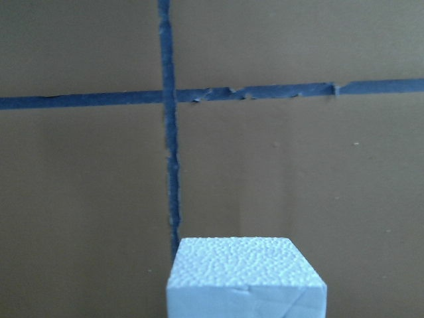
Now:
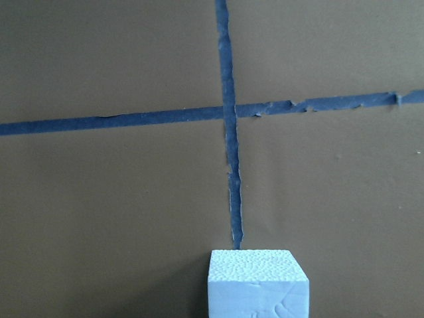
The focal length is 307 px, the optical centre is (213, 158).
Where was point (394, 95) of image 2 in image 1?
[332, 85]
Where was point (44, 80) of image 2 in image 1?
out of view
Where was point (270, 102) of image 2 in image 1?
[209, 88]
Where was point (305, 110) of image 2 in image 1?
[243, 97]
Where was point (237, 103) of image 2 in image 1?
[176, 88]
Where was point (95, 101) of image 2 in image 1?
[36, 81]
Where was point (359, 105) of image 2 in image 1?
[297, 95]
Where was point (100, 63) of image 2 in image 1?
[43, 44]
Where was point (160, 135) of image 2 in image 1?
[100, 118]
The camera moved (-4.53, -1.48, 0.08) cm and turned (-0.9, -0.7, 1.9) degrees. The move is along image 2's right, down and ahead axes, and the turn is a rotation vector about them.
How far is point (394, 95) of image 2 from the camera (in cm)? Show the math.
In image 1: (332, 85)
Lens distortion: small
With the camera's turn undone = (332, 85) rotated by (0.9, 0.7, -1.9) degrees = (334, 76)
Parallax in x = 334 - 394 = -60 px
Pixels from centre = 334 - 213 = 121 px
Depth = (focal length * move right - pixels from centre * move ahead) / parallax = (307 * (-4.53) - 121 * 0.08) / (-60) = (-1390.71 - 9.68) / (-60) = -1400.39 / (-60) = 23.3 cm
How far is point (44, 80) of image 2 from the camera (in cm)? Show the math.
In image 1: out of view, so can't triangulate
Estimated depth ≈ 24.5 cm
